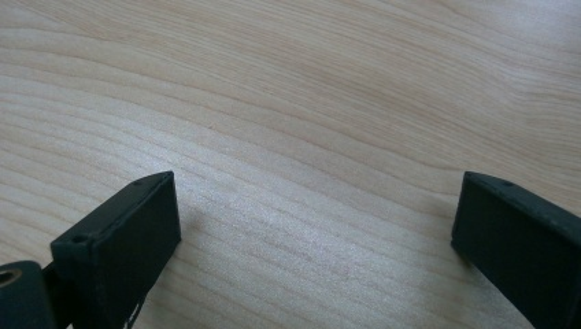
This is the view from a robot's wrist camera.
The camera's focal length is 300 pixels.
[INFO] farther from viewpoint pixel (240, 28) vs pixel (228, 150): pixel (240, 28)
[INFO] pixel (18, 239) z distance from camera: 0.098 m
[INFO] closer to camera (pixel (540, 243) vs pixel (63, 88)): pixel (540, 243)
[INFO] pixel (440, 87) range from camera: 0.127 m
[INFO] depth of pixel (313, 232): 0.099 m
